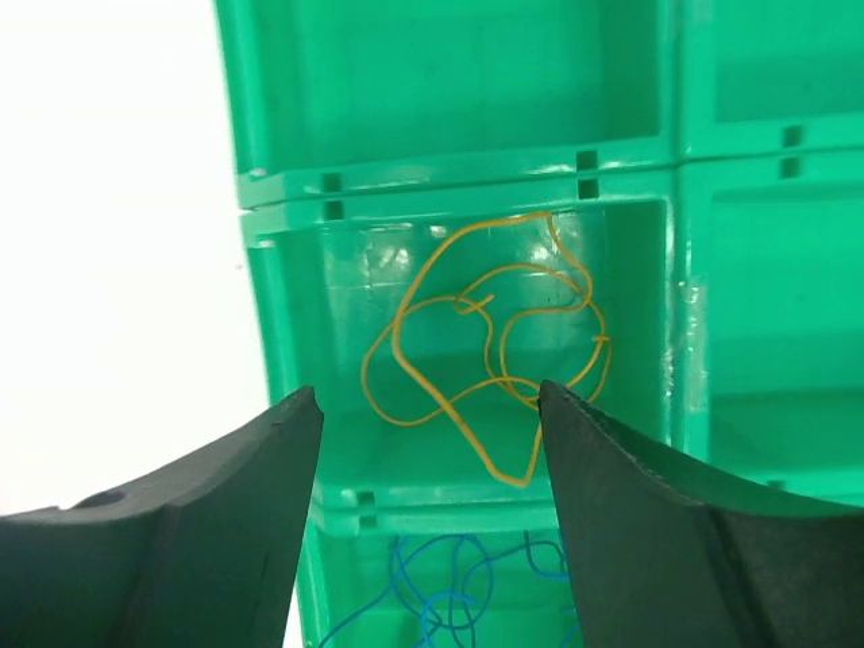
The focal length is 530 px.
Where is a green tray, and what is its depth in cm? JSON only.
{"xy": [382, 95], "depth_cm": 25.2}
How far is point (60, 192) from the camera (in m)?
0.275
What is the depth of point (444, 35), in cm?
24.5
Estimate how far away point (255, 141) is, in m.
0.217
